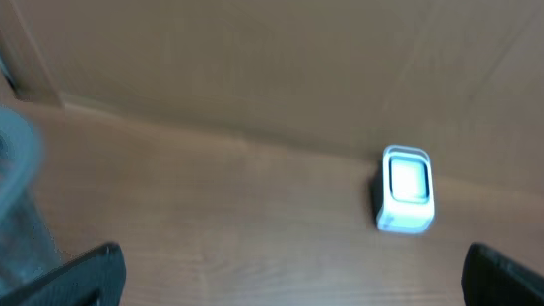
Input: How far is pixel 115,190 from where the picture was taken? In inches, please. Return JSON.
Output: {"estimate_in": 22}
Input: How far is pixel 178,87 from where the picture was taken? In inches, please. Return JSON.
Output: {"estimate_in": 24}
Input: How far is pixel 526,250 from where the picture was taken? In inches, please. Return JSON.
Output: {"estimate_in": 22}
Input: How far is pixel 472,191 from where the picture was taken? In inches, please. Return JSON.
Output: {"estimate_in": 25}
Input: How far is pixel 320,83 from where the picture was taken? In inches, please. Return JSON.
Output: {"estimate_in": 22}
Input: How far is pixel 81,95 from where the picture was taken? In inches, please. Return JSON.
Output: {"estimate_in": 27}
